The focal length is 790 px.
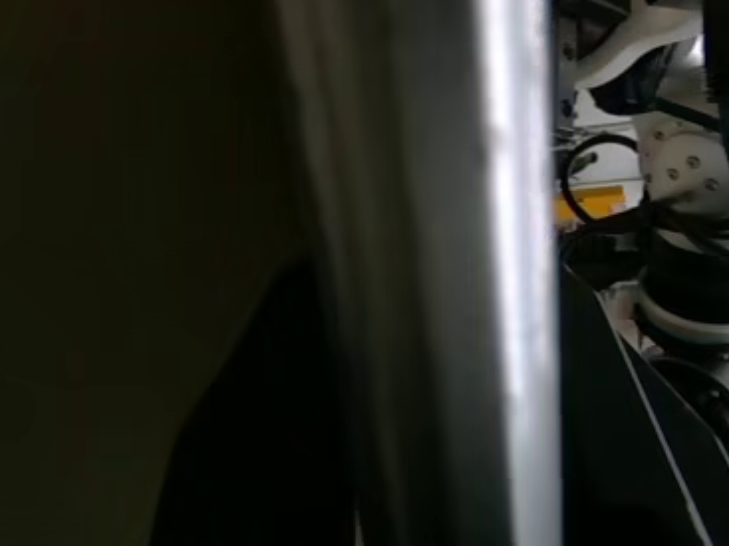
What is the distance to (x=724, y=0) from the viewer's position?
0.244 meters

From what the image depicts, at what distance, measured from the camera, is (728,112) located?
10.95 inches

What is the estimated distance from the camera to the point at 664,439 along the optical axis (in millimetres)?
68

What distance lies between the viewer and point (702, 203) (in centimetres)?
33.3

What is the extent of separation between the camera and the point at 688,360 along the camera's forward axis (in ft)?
1.204

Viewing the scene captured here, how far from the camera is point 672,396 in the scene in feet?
0.250

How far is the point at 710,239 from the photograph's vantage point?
1.112 feet
